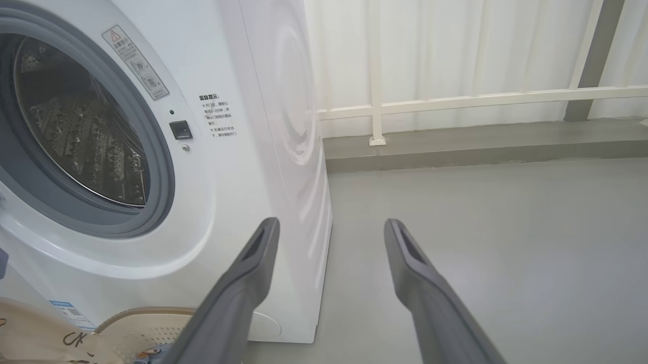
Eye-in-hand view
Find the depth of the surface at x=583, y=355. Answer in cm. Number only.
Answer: 43.4
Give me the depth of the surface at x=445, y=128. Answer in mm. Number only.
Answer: 1320
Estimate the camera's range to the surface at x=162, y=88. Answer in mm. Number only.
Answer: 305
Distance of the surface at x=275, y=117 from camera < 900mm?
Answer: Yes
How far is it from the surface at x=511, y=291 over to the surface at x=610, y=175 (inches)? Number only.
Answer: 28.4
